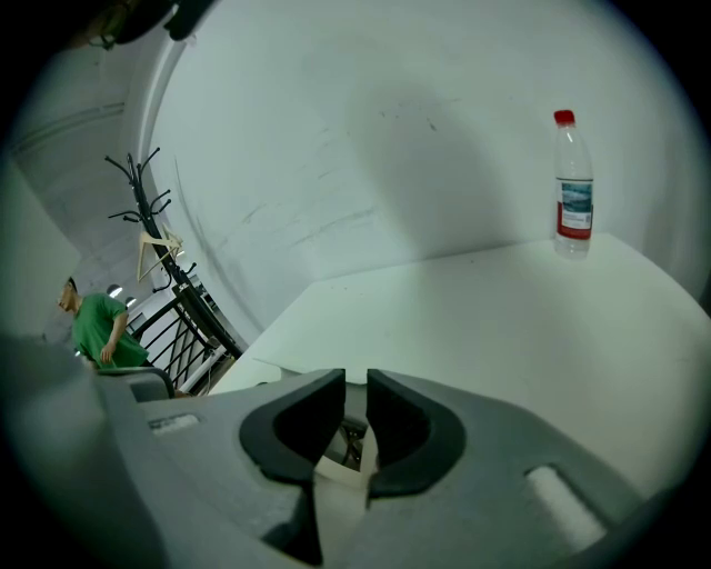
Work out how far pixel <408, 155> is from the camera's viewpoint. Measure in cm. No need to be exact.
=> It's roughly 27 cm from the lens.
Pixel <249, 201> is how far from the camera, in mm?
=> Its depth is about 478 mm.
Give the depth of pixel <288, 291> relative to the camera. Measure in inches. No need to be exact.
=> About 25 in from the camera.
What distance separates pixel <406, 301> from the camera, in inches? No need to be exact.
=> Pixel <406, 301> sits about 11 in away.
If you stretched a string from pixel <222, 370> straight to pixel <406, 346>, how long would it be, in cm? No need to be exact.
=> About 298 cm, straight-line.
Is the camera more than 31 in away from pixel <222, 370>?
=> Yes
